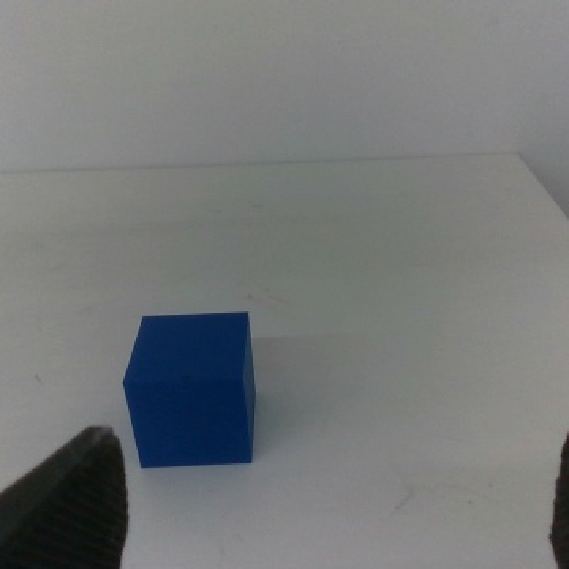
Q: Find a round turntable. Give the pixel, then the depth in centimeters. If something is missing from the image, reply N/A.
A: N/A
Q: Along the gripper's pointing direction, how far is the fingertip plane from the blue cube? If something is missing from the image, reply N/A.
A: 16.4 centimetres.
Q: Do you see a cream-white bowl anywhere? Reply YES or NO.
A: NO.
